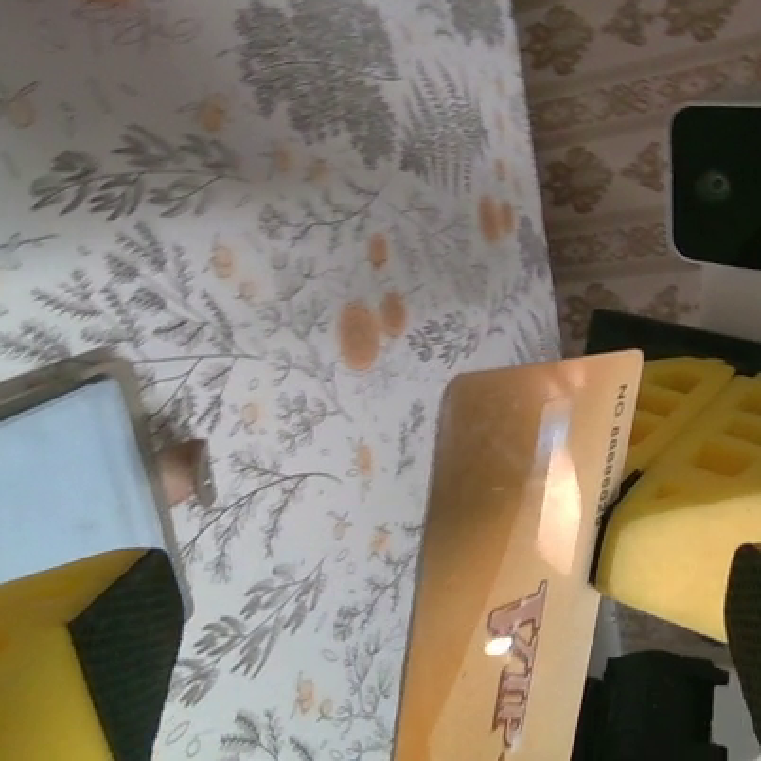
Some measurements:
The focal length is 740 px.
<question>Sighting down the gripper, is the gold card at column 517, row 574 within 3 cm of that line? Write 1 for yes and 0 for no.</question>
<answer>1</answer>
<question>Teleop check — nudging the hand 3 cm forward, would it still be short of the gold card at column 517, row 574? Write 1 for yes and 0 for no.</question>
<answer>0</answer>
